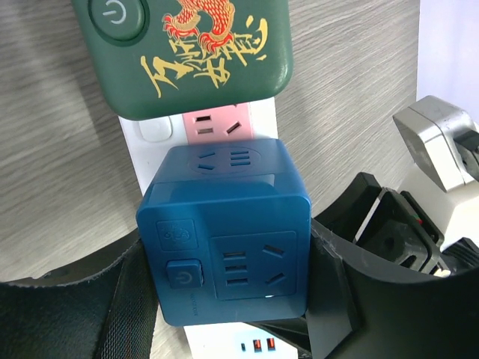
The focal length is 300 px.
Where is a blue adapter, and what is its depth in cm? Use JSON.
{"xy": [223, 216], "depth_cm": 9.6}
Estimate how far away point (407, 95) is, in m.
0.424
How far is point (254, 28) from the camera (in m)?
0.103
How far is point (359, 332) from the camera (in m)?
0.072
